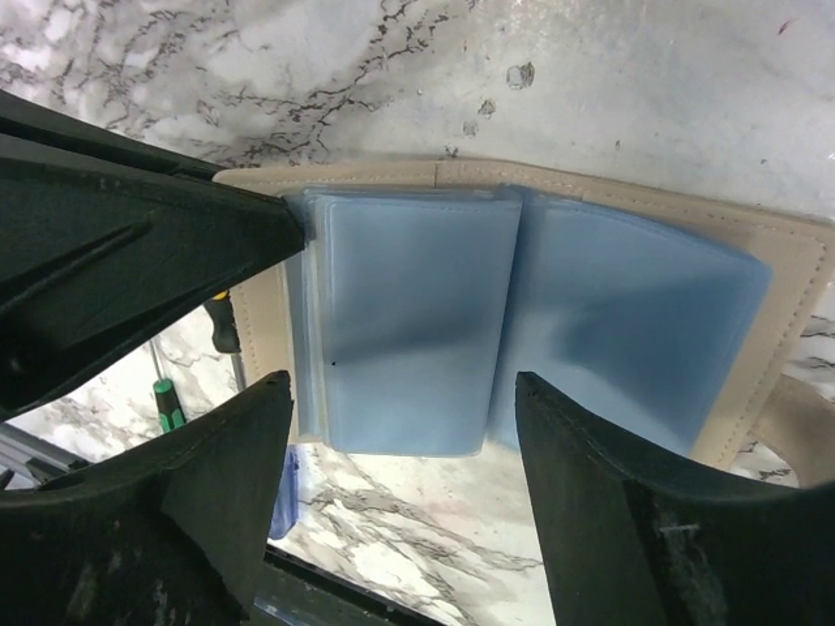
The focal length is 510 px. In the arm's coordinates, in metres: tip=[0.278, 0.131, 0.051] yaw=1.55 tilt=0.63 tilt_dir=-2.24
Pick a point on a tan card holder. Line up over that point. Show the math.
Tan card holder: pixel (796, 244)
Where the gripper would land: (413, 372)
Offset right in the picture ≈ 0.086 m
Offset up in the picture ≈ 0.047 m
Picture right, in the arm's axes = (cos(yaw), sin(yaw)) = (cos(1.55), sin(1.55)) = (0.021, 1.000)
Picture up, in the arm's axes = (-sin(yaw), cos(yaw)) = (-1.000, 0.021)
Move = offset right · picture right + offset up · picture up = 0.086 · (0.021, 1.000) + 0.047 · (-1.000, 0.021) = (-0.045, 0.087) m
Goal = tip + move = (0.278, 0.131) + (-0.045, 0.087) = (0.233, 0.218) m
Distance to move = √((-0.045)² + 0.087²) = 0.098 m
Lined up already (within 0.02 m)? 0.098 ≥ 0.02, so no
